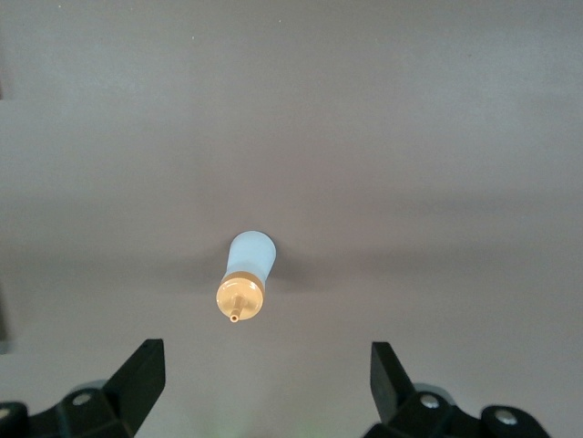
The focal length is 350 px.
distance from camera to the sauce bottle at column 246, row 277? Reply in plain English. The sauce bottle at column 246, row 277 lies at roughly 396 mm from the camera.
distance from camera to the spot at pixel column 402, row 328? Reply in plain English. The spot at pixel column 402, row 328 lies at roughly 585 mm from the camera.
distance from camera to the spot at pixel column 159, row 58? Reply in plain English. The spot at pixel column 159, row 58 lies at roughly 477 mm from the camera.
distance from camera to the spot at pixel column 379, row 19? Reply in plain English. The spot at pixel column 379, row 19 lies at roughly 466 mm from the camera.
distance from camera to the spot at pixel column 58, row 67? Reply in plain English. The spot at pixel column 58, row 67 lies at roughly 479 mm from the camera.
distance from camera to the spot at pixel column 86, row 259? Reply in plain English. The spot at pixel column 86, row 259 lies at roughly 551 mm from the camera.
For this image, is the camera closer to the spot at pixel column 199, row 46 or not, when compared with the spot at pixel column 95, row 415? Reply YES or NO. NO
